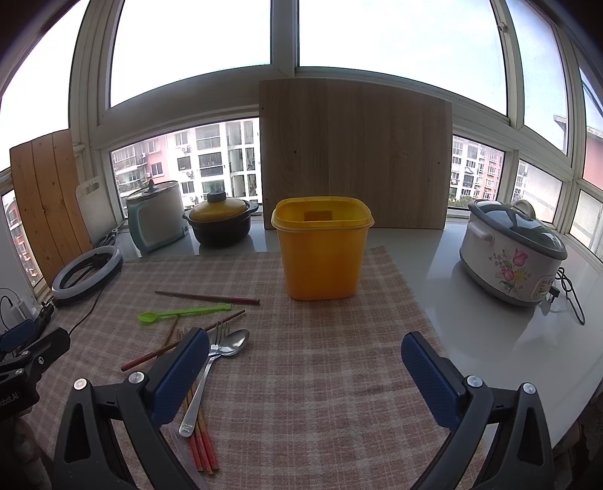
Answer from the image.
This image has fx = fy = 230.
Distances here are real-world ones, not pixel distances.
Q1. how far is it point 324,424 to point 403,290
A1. Roughly 274 millimeters.

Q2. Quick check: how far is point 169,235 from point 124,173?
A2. Roughly 399 millimeters.

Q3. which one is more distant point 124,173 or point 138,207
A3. Point 124,173.

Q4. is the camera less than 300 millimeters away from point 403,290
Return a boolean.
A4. False

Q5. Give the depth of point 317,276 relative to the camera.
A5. Roughly 348 millimeters.

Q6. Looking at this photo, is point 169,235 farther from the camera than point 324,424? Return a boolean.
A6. True

